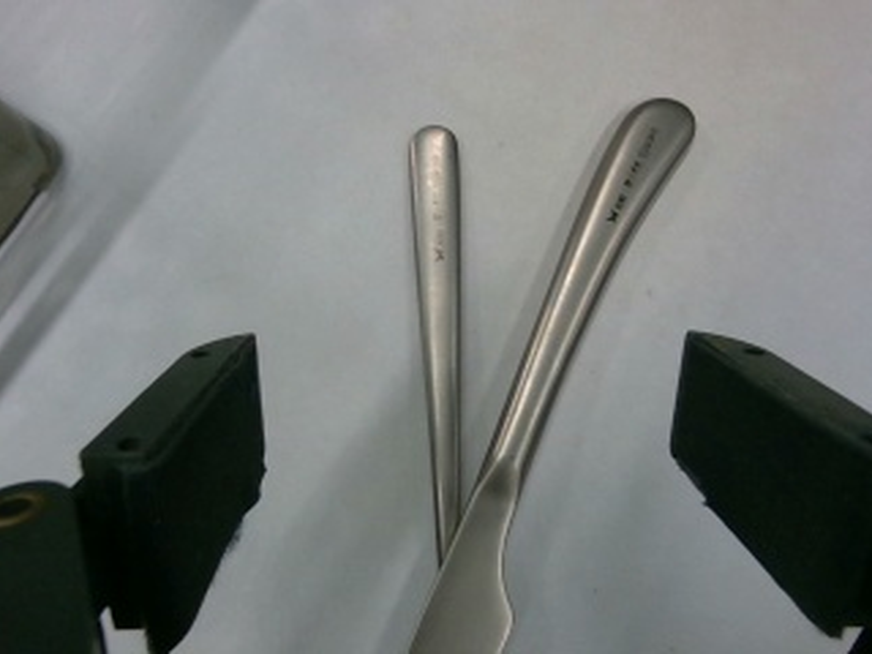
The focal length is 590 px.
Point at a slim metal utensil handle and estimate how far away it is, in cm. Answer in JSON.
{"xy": [431, 143], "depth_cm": 16.2}
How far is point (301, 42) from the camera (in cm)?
16.7
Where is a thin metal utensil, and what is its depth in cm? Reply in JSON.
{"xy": [456, 614], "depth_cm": 14.3}
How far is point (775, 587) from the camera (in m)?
0.147
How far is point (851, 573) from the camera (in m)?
0.068
